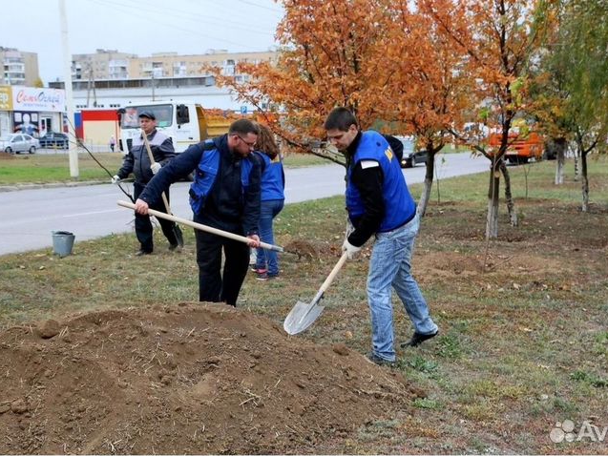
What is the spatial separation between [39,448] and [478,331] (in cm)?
370

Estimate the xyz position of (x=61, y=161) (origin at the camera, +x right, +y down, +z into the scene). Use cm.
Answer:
(-1204, -330, 3565)

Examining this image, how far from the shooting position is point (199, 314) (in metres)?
4.84

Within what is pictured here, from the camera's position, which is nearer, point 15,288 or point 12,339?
point 12,339

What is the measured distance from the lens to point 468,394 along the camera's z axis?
4.54 meters

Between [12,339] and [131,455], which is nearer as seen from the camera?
[131,455]

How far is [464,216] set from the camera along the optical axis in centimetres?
1450

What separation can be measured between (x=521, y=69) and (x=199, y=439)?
7911 mm

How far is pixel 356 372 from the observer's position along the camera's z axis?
4561mm

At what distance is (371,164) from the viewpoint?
4.88 meters

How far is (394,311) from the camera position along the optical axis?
675 centimetres

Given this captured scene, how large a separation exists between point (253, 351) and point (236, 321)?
399mm

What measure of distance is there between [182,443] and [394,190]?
2334 millimetres

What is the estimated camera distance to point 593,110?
9.02 m

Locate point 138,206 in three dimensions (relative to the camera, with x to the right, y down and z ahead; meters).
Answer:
(-1.28, -0.17, 5.55)

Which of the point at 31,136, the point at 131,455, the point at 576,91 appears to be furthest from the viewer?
the point at 31,136

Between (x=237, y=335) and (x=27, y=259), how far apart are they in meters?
5.39

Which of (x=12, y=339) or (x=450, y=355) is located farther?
(x=450, y=355)

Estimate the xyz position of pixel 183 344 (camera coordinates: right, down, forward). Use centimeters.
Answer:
(-74, 72, 440)

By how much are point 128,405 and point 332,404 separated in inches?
46.2

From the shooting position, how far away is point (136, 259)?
927 cm

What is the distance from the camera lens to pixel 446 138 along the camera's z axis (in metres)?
11.4

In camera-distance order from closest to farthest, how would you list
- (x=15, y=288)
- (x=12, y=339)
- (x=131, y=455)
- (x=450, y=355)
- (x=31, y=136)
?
(x=131, y=455) < (x=12, y=339) < (x=450, y=355) < (x=15, y=288) < (x=31, y=136)
